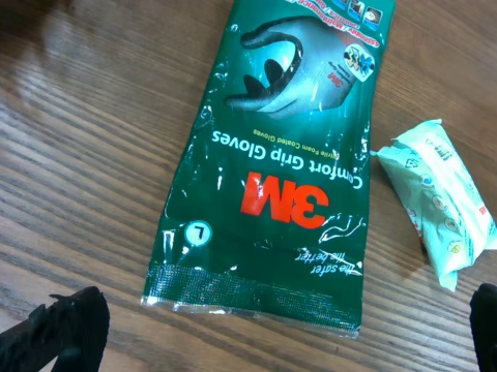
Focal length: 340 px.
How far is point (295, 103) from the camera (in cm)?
24.6
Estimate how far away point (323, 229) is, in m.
0.23
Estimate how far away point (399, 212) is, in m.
0.28
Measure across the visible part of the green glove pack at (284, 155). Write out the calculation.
Actual size: about 13.0 cm
Endpoints: (188, 141), (369, 168)
Size in pixels = sqrt((369 - 188)^2 + (168 - 141)^2) = 183 px
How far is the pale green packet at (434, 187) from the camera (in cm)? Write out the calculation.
Actual size: about 11.1 cm
Endpoints: (407, 133), (473, 264)
Size in pixels = sqrt((473 - 407)^2 + (264 - 133)^2) = 147 px
Distance from the camera = focal length * actual size / size in pixels = 340 * 11.1 / 147 = 25.7 cm
